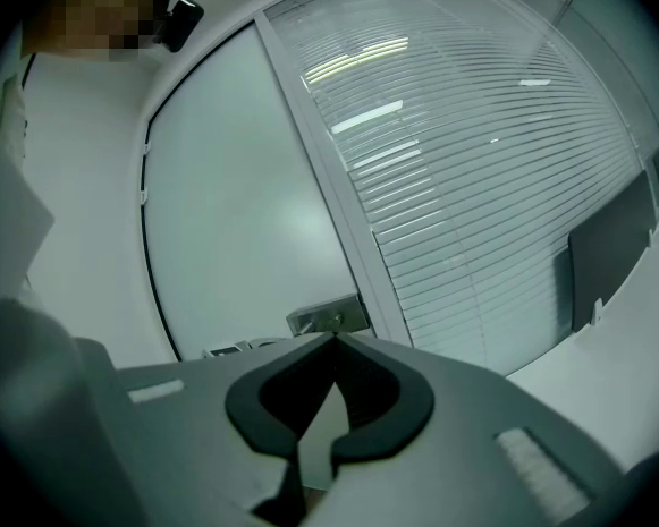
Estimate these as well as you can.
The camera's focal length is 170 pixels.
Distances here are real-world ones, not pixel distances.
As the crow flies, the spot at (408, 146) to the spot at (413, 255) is 0.205 m.
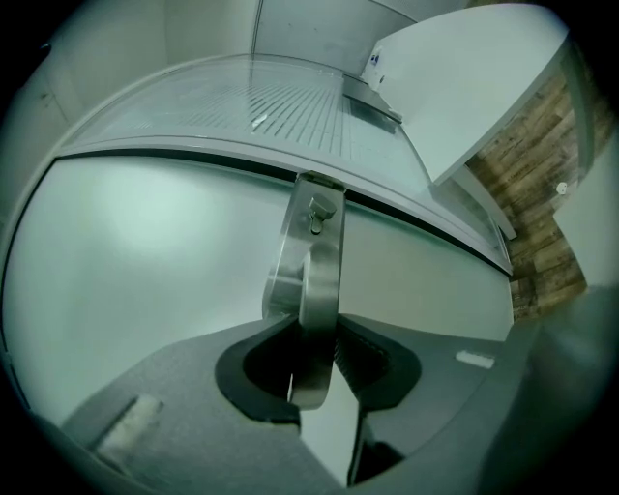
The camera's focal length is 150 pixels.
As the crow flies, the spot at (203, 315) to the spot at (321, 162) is 0.230 m.
